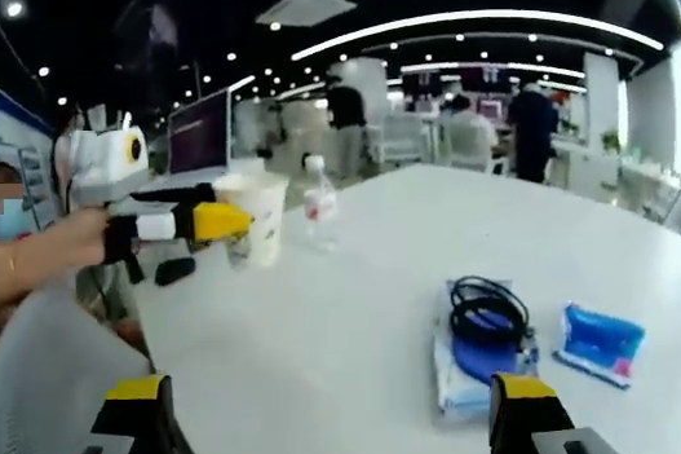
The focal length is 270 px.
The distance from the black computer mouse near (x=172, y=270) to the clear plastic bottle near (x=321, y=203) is 32.6 cm.
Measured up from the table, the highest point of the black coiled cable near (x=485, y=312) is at 2.8 cm.
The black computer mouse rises 3.1 cm from the table.
